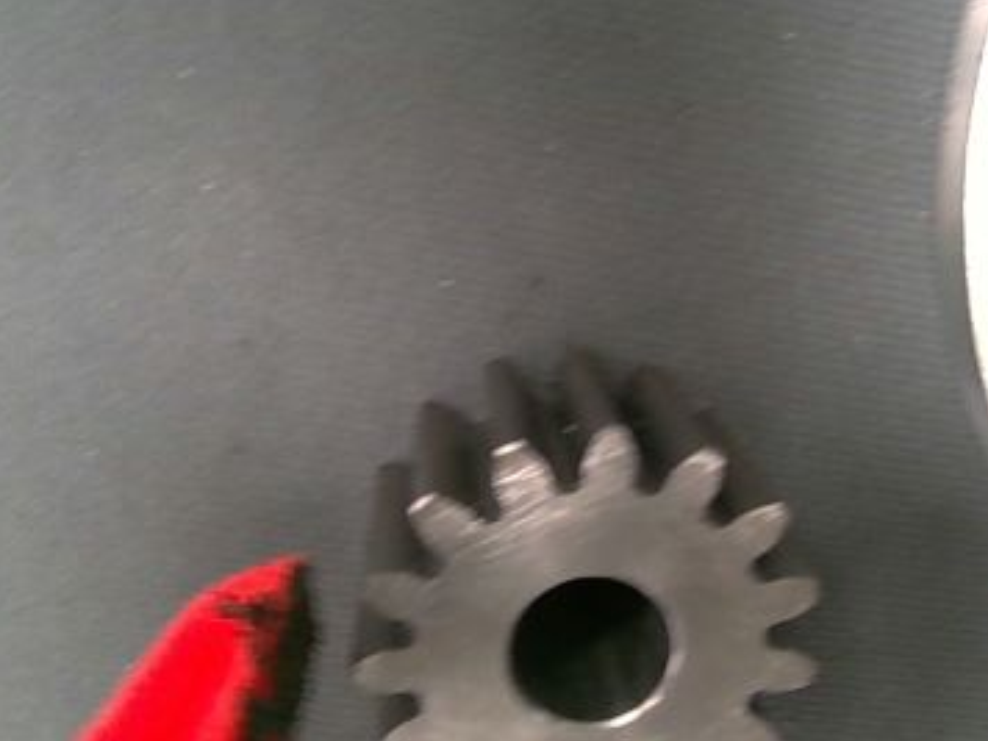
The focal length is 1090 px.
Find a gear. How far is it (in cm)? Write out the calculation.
Position in the image: (589, 623)
Edges: (419, 553), (810, 679)
Size in the image = sqrt((810 - 419)^2 + (679 - 553)^2) = 411 px
Actual size ≈ 3.8 cm
Distance from the camera = focal length * actual size / size in the image = 1090 * 3.8 / 411 = 10.1 cm
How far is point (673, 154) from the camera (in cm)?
11.0
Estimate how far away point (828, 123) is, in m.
0.112
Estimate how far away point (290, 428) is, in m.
0.114
